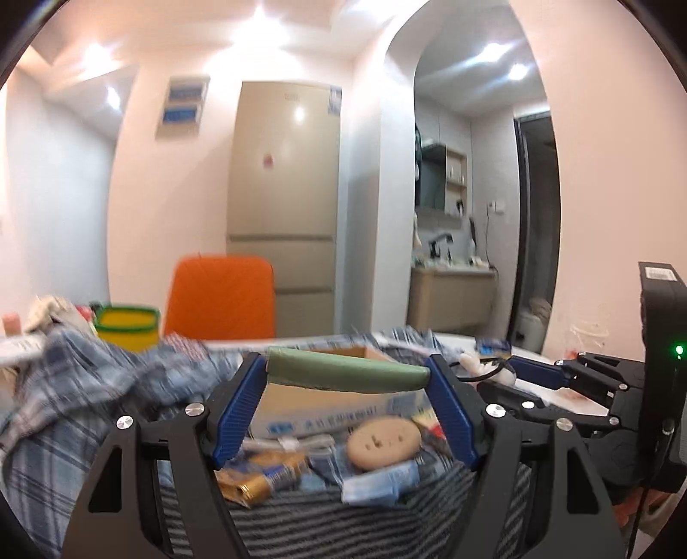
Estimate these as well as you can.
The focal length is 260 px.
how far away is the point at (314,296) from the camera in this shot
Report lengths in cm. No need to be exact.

about 127 cm

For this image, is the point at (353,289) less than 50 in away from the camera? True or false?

false

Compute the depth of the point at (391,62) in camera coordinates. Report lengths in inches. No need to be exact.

about 48 in

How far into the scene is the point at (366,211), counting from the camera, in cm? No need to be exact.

about 152 cm

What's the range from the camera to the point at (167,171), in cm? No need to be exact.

about 130 cm

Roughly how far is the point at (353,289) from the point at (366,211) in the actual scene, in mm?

about 514 mm

